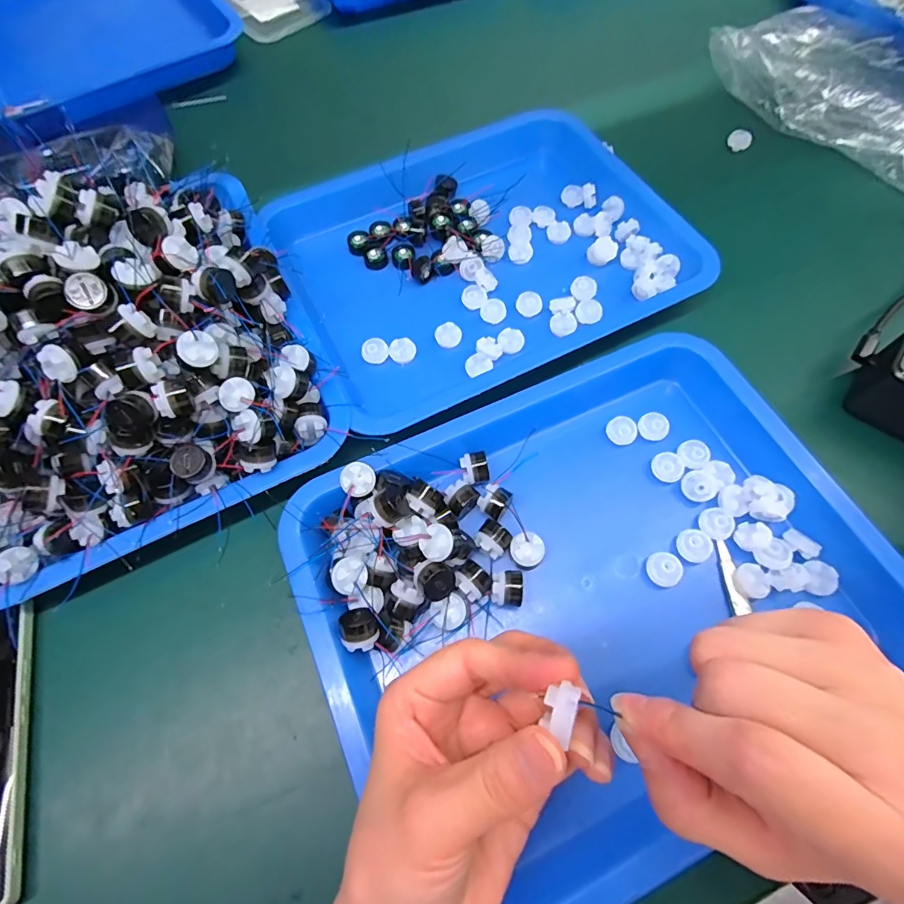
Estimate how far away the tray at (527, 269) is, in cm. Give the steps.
Edge pixels: (325, 354), (671, 205)
Real span ~ 32.2 cm
Span in the image = sqrt((671 - 325)**2 + (354 - 205)**2) = 377 px
Focal length ~ 480 px
Distance from the camera = focal length * real span / span in the image = 480 * 32.2 / 377 = 41.0 cm
